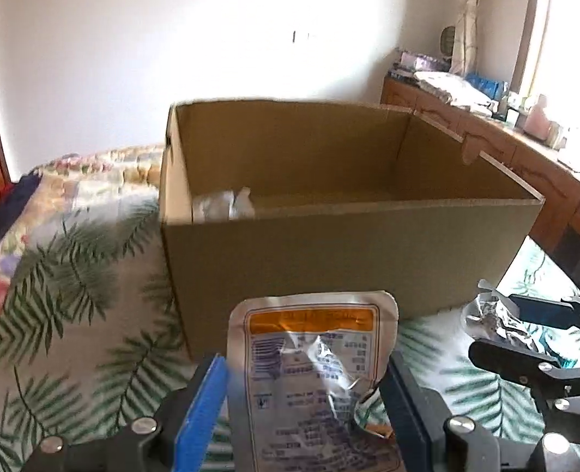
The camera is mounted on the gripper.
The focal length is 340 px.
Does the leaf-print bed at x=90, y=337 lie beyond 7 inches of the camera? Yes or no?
Yes
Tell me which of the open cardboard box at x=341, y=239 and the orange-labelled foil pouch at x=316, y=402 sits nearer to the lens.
orange-labelled foil pouch
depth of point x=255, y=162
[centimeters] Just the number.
38.8
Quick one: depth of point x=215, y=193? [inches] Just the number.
15.4
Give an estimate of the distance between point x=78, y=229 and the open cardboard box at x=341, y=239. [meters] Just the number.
0.314
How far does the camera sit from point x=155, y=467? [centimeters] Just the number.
5.9
